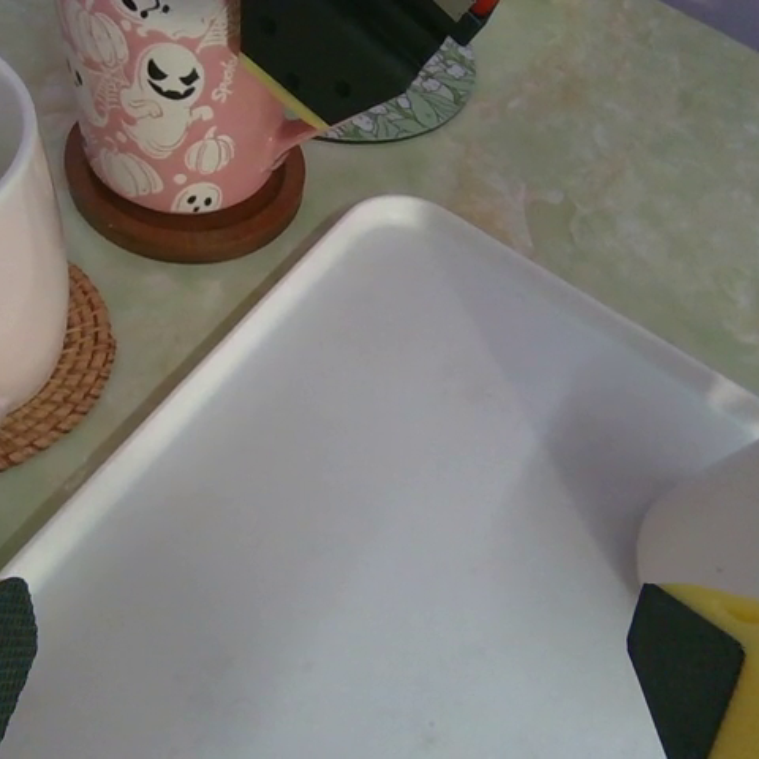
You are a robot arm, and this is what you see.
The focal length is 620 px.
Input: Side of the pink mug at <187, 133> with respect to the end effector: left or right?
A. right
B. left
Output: B. left
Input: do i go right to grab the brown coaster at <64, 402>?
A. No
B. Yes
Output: A. No
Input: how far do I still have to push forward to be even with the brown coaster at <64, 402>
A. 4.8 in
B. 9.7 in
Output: A. 4.8 in
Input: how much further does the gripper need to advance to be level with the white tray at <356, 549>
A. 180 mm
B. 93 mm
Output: B. 93 mm
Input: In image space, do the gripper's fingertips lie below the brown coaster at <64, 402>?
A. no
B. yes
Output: B. yes
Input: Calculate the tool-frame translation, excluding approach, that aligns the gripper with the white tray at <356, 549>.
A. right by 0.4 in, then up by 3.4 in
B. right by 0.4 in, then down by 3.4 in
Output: B. right by 0.4 in, then down by 3.4 in
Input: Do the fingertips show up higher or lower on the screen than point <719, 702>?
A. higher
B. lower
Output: A. higher
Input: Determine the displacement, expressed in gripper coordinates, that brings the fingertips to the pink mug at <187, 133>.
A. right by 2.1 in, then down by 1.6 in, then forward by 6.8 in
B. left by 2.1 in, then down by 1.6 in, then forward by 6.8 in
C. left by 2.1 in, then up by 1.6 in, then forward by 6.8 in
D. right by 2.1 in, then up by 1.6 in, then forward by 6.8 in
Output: C. left by 2.1 in, then up by 1.6 in, then forward by 6.8 in
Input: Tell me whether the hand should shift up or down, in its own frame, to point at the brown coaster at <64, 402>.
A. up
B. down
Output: B. down
